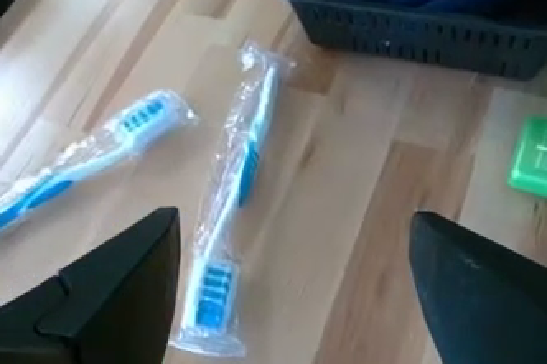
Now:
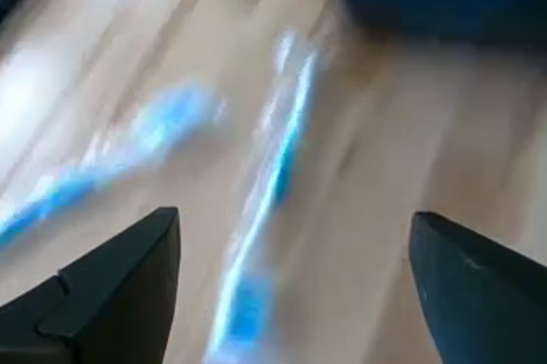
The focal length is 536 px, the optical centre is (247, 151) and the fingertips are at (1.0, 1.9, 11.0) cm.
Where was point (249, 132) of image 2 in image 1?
[217, 133]
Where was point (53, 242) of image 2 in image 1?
[31, 240]
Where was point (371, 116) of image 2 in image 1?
[329, 118]
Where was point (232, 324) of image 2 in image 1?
[200, 308]
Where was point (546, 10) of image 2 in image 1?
[486, 20]
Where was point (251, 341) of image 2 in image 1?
[217, 324]
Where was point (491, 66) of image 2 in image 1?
[435, 73]
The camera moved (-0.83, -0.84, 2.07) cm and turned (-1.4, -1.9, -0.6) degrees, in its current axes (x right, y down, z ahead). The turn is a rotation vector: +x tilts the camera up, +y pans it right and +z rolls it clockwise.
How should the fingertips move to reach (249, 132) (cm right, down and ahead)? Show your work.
Match in image 1: (217, 133)
Lens distortion: small
Without the rotation = (217, 133) rotated by (1.4, 1.9, 0.6) degrees = (235, 120)
Parallax in x = 235 - 249 = -14 px
Pixels from centre = 235 - 247 = -12 px
Depth = (focal length * move right - pixels from centre * move ahead) / parallax = (536 * (-0.83) - (-12) * 2.07) / (-14) = (-444.88 - (-24.84)) / (-14) = -420.04 / (-14) = 30.0 cm
Right of the camera = (x - centre x) * depth / focal length = (249 - 247) * 30.0 / 536 = 0.1 cm
Down from the camera = (y - centre y) * depth / focal length = (132 - 151) * 30.0 / 536 = -1.1 cm
From the fingertips = (right, down, depth) - fingertips = (0.1, -1.1, 30.0) - (1.0, 1.9, 11.0) = (-0.9, -3.0, 19.0) cm
Is that point where the fingertips would close? no
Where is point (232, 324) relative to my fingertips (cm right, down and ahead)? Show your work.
Match in image 1: (200, 308)
Lens distortion: small
Without the rotation = (200, 308) rotated by (1.4, 1.9, 0.6) degrees = (217, 293)
Parallax in y = 293 - 324 = -31 px
Pixels from centre = 293 - 151 = 142 px
Depth = (focal length * move down - pixels from centre * move ahead) / parallax = (536 * (-0.84) - 142 * 2.07) / (-31) = (-450.24 - 293.94) / (-31) = -744.18 / (-31) = 24.0 cm
Right of the camera = (x - centre x) * depth / focal length = (232 - 247) * 24.0 / 536 = -0.7 cm
Down from the camera = (y - centre y) * depth / focal length = (324 - 151) * 24.0 / 536 = 7.7 cm
From the fingertips = (right, down, depth) - fingertips = (-0.7, 7.7, 24.0) - (1.0, 1.9, 11.0) = (-1.7, 5.8, 13.0) cm
Is that point where the fingertips would close? no
